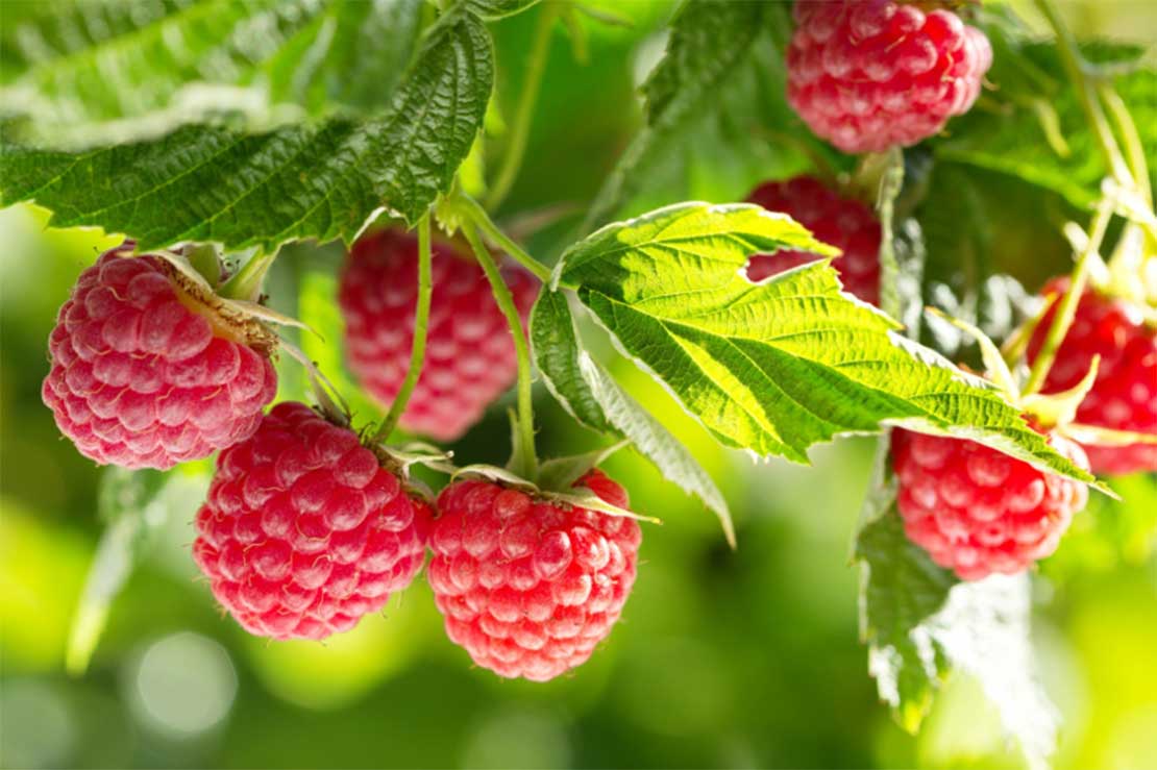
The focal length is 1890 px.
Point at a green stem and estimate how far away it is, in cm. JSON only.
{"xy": [519, 351], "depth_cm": 18.3}
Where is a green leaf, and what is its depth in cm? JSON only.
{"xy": [774, 338], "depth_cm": 17.4}
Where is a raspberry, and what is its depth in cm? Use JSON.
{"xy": [306, 529], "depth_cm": 18.0}
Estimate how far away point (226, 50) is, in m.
0.14
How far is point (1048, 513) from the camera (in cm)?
19.1
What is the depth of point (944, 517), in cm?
19.2
